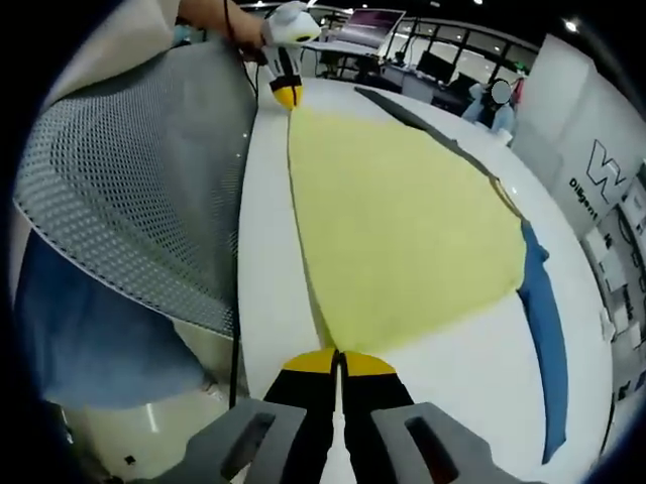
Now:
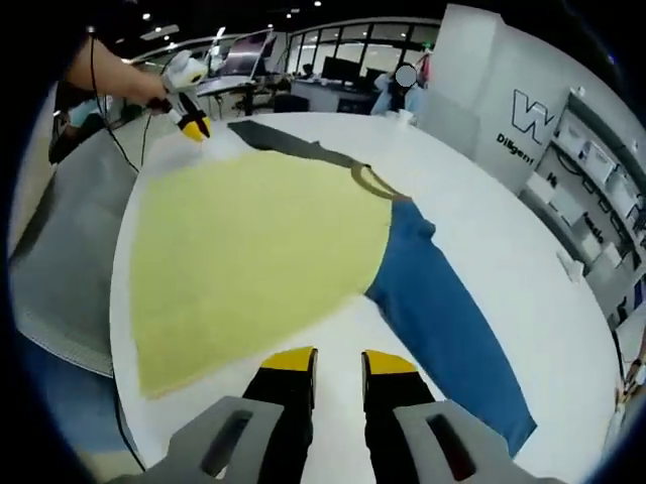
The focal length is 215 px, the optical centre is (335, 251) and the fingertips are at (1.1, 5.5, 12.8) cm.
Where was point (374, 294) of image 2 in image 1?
[523, 293]
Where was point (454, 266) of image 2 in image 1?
[553, 291]
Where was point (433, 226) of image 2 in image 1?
[547, 253]
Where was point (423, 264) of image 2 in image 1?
[541, 282]
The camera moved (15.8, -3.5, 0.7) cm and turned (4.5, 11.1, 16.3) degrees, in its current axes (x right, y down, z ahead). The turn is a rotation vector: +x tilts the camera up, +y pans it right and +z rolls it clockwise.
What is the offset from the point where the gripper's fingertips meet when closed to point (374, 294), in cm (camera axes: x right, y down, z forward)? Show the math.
Match in image 1: (523, 293)
Lens distortion: too large to triangulate
Depth ~ 21.8 cm
Right of the camera ~ 4.1 cm
Down from the camera ~ 4.5 cm
From the fingertips = (right, down, depth) - fingertips = (4.1, 4.5, 21.8) - (1.1, 5.5, 12.8) = (3.0, -1.0, 9.0) cm
Between the fingers? no
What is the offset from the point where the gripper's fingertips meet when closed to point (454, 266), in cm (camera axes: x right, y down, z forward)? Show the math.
Match in image 1: (553, 291)
Lens distortion: too large to triangulate
Depth ~ 27.3 cm
Right of the camera ~ 17.1 cm
Down from the camera ~ 2.0 cm
From the fingertips = (right, down, depth) - fingertips = (17.1, 2.0, 27.3) - (1.1, 5.5, 12.8) = (16.0, -3.5, 14.5) cm
Between the fingers? no
